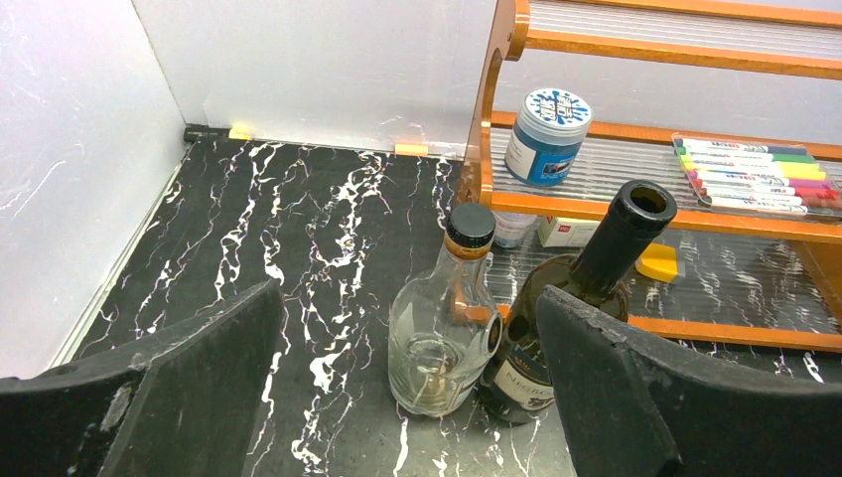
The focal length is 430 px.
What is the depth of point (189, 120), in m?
0.668
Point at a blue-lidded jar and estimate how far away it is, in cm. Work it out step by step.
Location: (553, 116)
Endpoints: (526, 182), (566, 91)
Size in the image = √((566 - 526)² + (182 - 91)²) = 99 px
Actual size ≈ 8.9 cm
Distance = focal length · actual size / size in the image = 430 · 8.9 / 99 = 38.7 cm
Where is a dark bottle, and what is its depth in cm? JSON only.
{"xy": [515, 390], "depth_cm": 36.0}
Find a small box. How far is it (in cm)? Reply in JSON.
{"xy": [562, 233], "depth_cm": 51.5}
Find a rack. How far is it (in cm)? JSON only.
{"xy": [536, 24], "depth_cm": 33.6}
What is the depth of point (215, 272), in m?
0.508
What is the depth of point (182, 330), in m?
0.098
